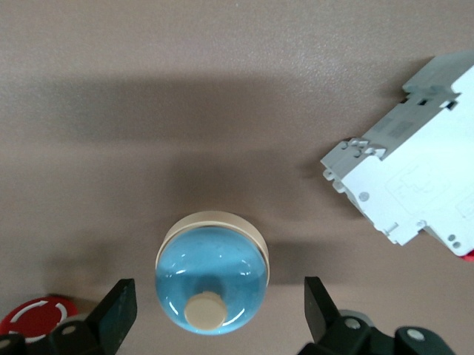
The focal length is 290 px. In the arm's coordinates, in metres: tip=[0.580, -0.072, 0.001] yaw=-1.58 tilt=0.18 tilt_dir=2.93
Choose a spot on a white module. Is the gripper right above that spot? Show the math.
White module: at (405, 173)
Going straight down, the gripper lands at: (219, 282)
Gap right in the image ≈ 0.079 m
Gap up in the image ≈ 0.073 m
Image right, in the arm's axes = (cos(yaw), sin(yaw)) = (cos(-1.58), sin(-1.58)) = (-0.009, -1.000)
Image up, in the arm's axes = (-sin(yaw), cos(yaw)) = (1.000, -0.009)
Move = gap right × image right + gap up × image up = 0.079 × (-0.009, -1.000) + 0.073 × (1.000, -0.009) = (0.072, -0.080) m
New position = tip + move = (0.580, -0.072) + (0.072, -0.080) = (0.652, -0.152) m
Distance to move = √(0.072² + (-0.080)²) = 0.108 m
Lined up (within 0.02 m)? 0.108 ≥ 0.02, so no
